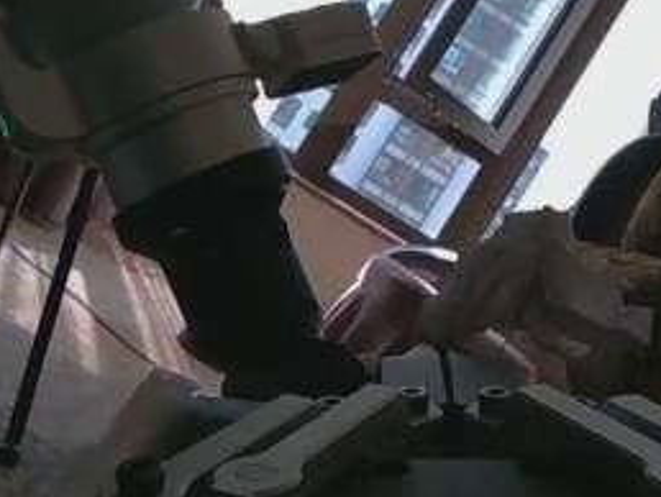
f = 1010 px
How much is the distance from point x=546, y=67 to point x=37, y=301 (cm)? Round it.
~215 centimeters

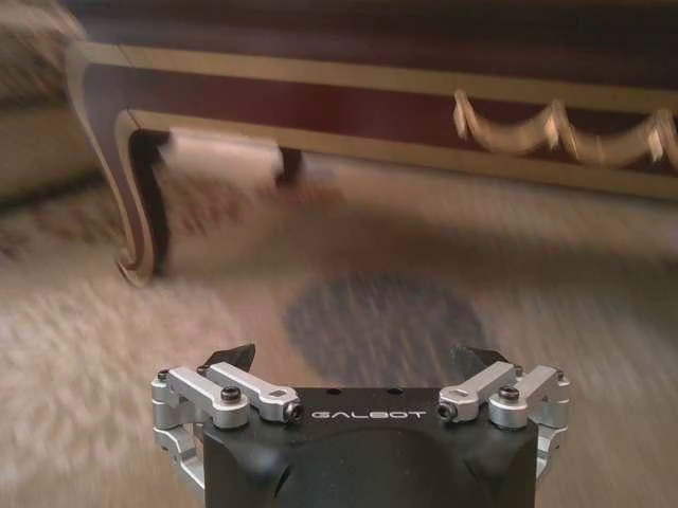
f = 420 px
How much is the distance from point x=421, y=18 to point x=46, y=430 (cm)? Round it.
~67 centimeters

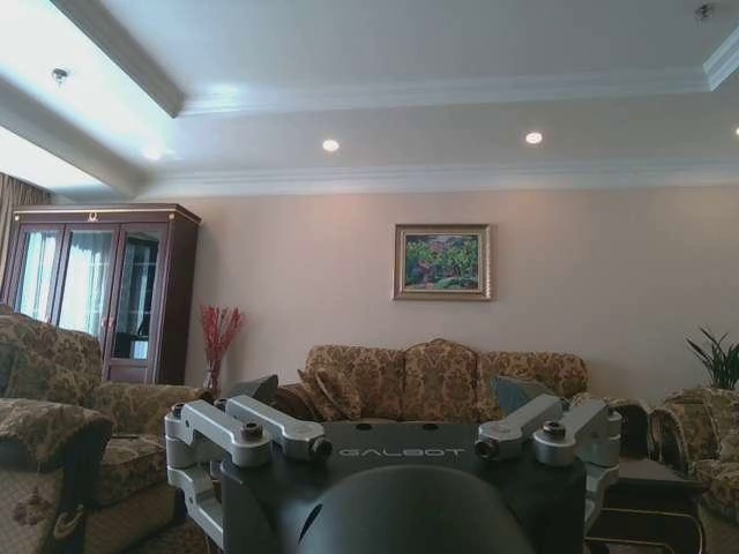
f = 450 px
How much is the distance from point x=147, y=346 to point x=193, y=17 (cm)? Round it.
~241 centimeters

